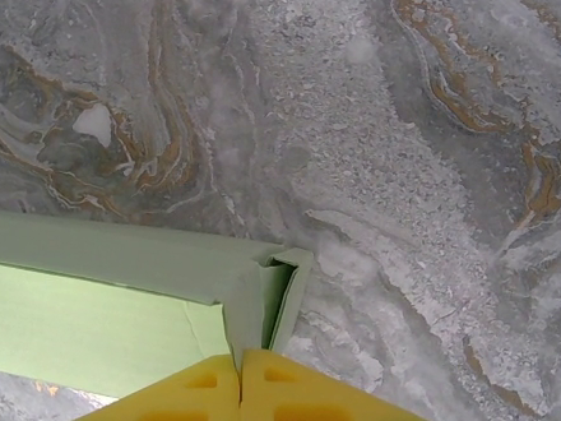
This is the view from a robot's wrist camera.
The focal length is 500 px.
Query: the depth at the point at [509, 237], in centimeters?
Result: 20.9 cm.
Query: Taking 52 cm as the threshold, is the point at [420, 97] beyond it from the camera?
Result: No.
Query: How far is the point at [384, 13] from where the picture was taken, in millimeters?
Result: 219 mm.
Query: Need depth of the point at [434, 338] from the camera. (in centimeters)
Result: 21.1 cm.
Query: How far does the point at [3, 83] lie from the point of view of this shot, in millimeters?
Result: 238 mm.
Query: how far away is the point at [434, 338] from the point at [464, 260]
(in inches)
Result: 1.3 in.
